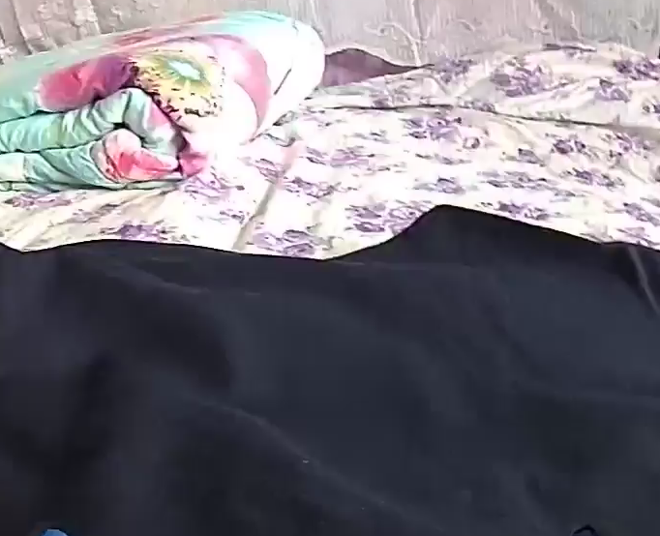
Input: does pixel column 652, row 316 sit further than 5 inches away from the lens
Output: yes
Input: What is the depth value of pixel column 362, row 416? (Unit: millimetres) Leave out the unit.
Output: 186
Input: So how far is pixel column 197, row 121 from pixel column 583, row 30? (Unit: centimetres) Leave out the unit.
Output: 53.9
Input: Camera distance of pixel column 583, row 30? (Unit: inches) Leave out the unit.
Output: 27.4
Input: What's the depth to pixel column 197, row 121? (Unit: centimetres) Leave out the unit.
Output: 45.2
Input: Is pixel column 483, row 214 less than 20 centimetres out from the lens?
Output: no
